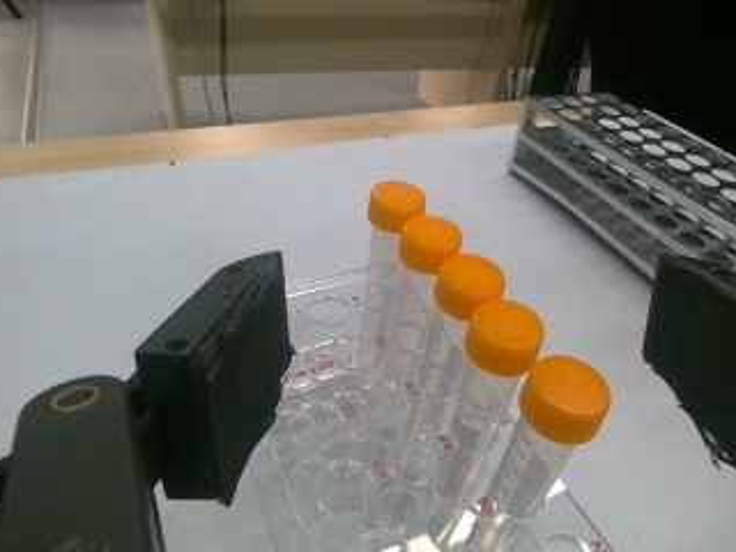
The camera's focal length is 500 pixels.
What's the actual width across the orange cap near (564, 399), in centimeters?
Approximately 1.9 cm.

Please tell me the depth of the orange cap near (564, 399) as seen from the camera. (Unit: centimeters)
Looks like 12.0 cm.

